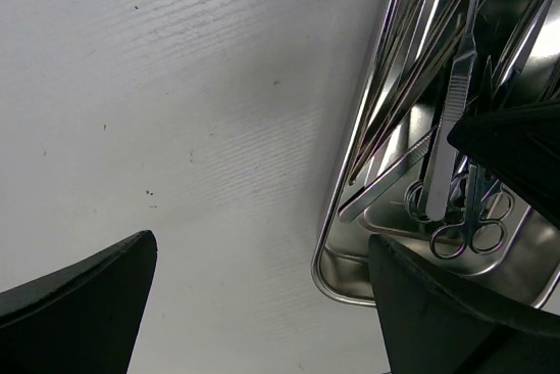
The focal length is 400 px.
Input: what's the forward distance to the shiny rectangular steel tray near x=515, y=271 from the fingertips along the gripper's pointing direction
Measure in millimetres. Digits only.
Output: 56
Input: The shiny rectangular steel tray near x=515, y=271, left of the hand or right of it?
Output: right
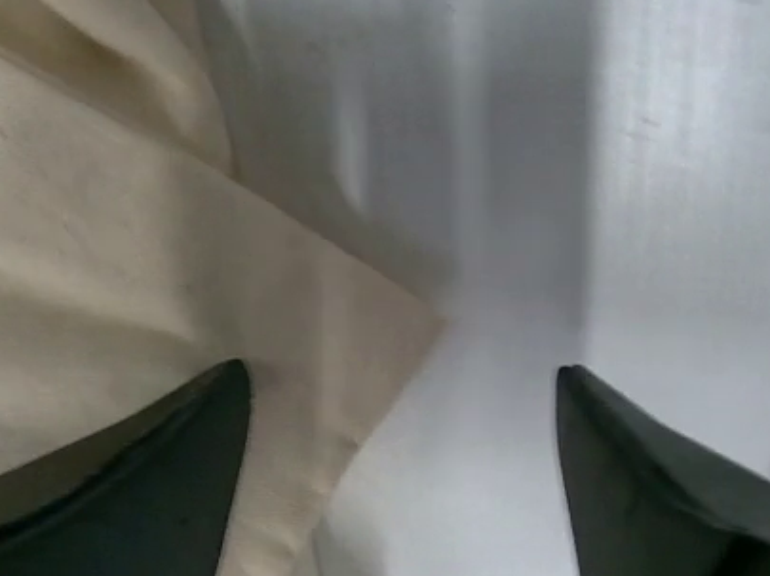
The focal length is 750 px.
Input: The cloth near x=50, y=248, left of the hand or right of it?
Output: left
